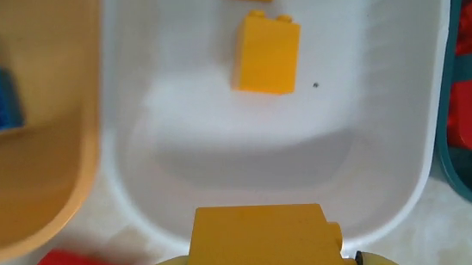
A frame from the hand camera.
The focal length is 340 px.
Query: For a two-finger grasp, how wide is the yellow brick near 266,63? Answer in m. Digits only.
Result: 0.033
